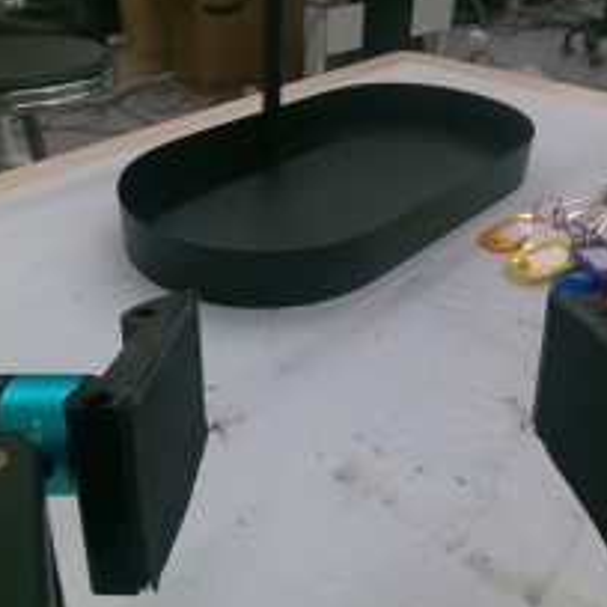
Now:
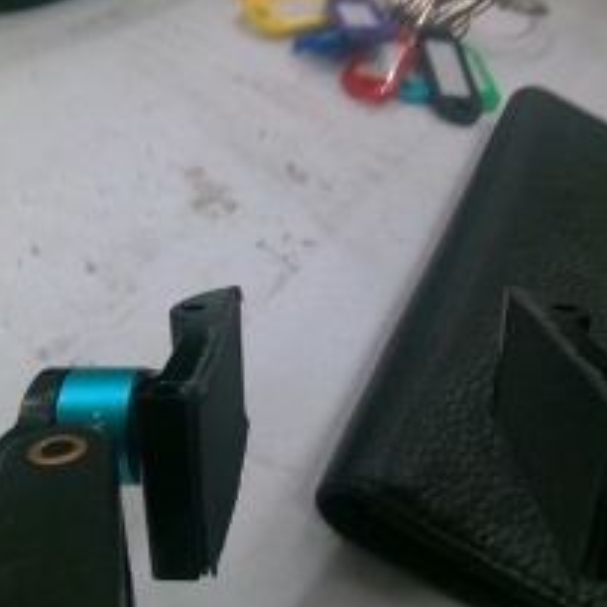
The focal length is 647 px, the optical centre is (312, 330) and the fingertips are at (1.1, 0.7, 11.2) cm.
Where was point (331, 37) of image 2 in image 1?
[584, 278]
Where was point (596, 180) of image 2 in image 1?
out of view
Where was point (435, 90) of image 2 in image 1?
out of view
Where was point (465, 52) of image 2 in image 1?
out of view
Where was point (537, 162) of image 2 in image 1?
out of view
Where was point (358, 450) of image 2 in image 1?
out of view
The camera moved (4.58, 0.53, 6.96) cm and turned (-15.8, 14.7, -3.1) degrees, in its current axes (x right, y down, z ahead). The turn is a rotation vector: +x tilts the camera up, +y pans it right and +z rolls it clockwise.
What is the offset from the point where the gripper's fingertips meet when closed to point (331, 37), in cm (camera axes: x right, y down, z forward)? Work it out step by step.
Same point in image 1: (584, 278)
Lens distortion: small
With the camera's turn undone = (584, 278) rotated by (15.8, -14.7, 3.1) degrees = (420, 110)
Disparity in x = 420 − 331 = 89 px
Pixels from centre = 420 − 312 = 108 px
Depth = (focal length × move right − pixels from centre × move ahead) ÷ disparity = (647 × 4.58 − 108 × 6.96) ÷ 89 = (2963.26 − 751.68) ÷ 89 = 2211.58 ÷ 89 = 24.8 cm
Right of the camera = (x − centre x) × depth ÷ focal length = (331 − 312) × 24.8 ÷ 647 = 0.7 cm
Down from the camera = (y − centre y) × depth ÷ focal length = (37 − 330) × 24.8 ÷ 647 = -11.2 cm
Offset = (right, down, depth) − fingertips = (0.7, -11.2, 24.8) − (1.1, 0.7, 11.2) = (-0.4, -11.9, 13.6) cm
Between the fingers? no
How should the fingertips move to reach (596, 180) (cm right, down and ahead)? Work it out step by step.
Same point in image 1: out of view, so can't triangulate
Estimated depth ≈ 21.9 cm
Right of the camera = (x − centre x) × depth ÷ focal length = (596 − 312) × 21.9 ÷ 647 = 9.6 cm
Down from the camera = (y − centre y) × depth ÷ focal length = (180 − 330) × 21.9 ÷ 647 = -5.1 cm
Offset = (right, down, depth) − fingertips = (9.6, -5.1, 21.9) − (1.1, 0.7, 11.2) = (8.5, -5.8, 10.7) cm
Between the fingers? no
